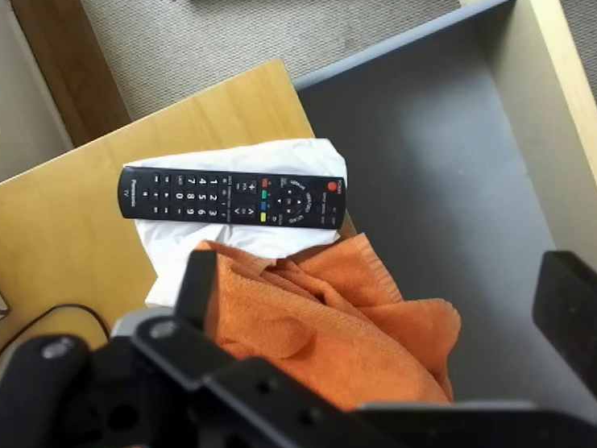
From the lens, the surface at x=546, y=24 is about 60.5 centimetres away.
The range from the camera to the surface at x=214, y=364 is 9.9 centimetres.
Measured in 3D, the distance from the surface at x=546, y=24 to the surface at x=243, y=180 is 34.4 centimetres.
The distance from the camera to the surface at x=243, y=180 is 54.8 centimetres.
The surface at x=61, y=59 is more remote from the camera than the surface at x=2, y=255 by 72.3 centimetres.
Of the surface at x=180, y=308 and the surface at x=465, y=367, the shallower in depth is the surface at x=180, y=308.
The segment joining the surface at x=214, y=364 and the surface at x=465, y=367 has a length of 82.9 centimetres.
